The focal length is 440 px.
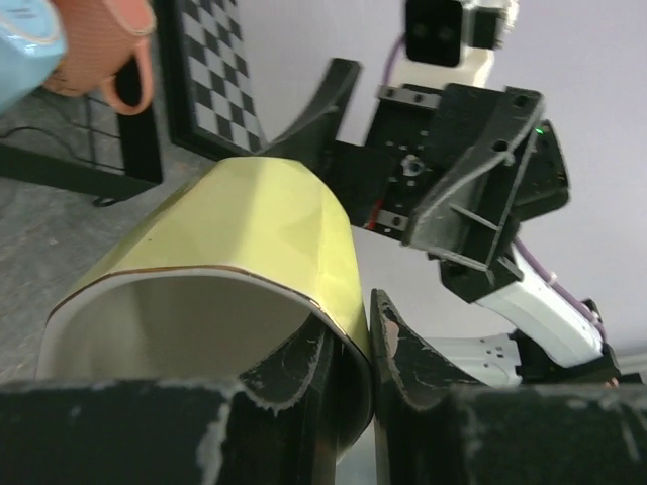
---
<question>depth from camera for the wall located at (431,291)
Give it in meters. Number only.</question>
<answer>0.836</answer>
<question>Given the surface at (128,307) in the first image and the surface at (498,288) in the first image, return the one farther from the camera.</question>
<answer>surface at (498,288) in the first image</answer>
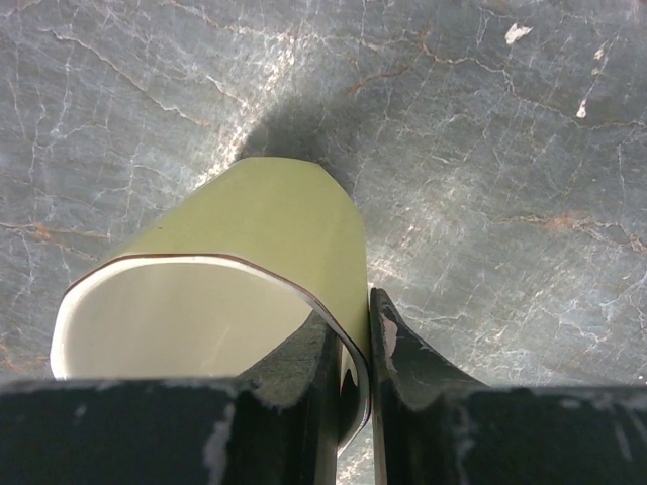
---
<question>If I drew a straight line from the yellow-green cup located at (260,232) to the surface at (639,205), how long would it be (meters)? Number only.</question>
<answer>0.202</answer>
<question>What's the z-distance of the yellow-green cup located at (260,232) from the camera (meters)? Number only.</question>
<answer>0.111</answer>
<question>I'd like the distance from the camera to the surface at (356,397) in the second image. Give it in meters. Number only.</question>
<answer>0.113</answer>
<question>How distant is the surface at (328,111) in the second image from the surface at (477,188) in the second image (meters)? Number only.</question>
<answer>0.082</answer>
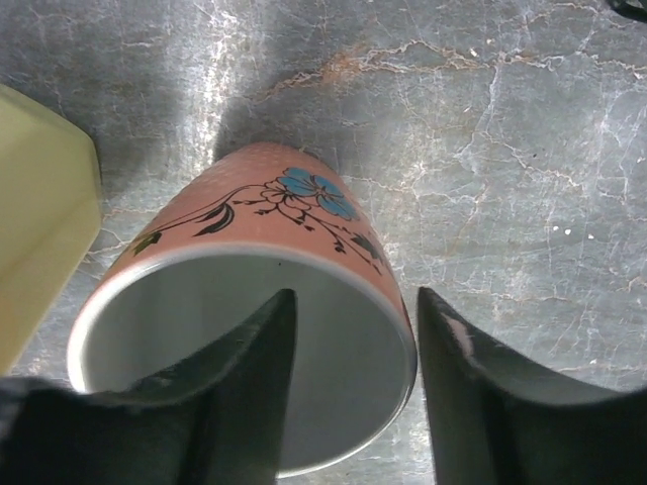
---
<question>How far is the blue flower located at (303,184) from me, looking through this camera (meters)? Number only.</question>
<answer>0.123</answer>
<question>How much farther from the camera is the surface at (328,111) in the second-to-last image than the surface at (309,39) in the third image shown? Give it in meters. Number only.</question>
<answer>0.038</answer>
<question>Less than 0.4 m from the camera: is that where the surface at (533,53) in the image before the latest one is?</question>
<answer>Yes.</answer>
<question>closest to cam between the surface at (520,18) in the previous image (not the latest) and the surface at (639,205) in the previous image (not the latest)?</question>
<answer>surface at (520,18) in the previous image (not the latest)</answer>
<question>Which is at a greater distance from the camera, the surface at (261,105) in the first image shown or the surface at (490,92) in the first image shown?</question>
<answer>surface at (261,105) in the first image shown</answer>
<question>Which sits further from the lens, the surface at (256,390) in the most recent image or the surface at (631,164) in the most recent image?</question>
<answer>surface at (631,164) in the most recent image</answer>
